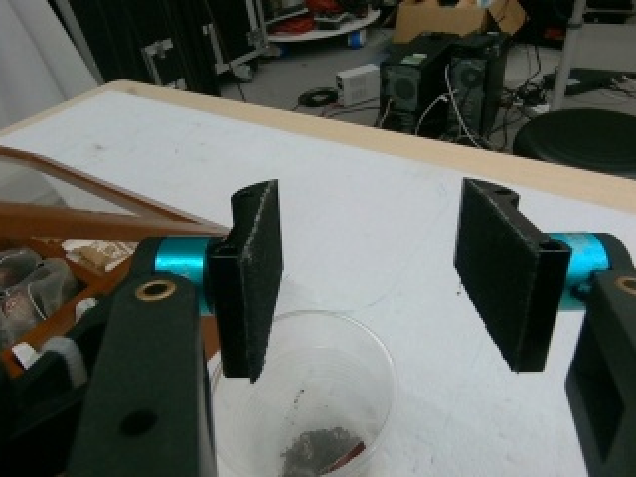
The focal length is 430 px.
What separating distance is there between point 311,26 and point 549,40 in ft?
4.855

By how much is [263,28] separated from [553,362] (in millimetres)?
2732

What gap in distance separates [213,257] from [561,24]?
3.016m

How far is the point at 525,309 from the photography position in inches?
3.05

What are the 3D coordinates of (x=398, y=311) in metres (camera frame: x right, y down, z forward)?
(0.055, 0.050, 0.294)

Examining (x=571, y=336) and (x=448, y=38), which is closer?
(x=571, y=336)

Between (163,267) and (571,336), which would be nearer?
(163,267)

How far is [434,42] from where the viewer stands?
173.8cm

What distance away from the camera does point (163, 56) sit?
5.918 ft

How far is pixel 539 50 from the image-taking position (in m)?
2.448

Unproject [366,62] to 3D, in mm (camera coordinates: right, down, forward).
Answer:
(303, -1087, 2651)

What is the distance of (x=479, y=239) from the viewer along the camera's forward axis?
0.317 ft

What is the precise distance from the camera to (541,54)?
7.905ft

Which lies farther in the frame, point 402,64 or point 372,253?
point 402,64

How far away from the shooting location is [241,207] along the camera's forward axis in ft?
0.325

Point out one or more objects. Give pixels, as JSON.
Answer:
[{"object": "clear cup", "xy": [313, 396]}]

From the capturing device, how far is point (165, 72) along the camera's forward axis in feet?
6.047

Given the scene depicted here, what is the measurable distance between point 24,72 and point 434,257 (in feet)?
6.108
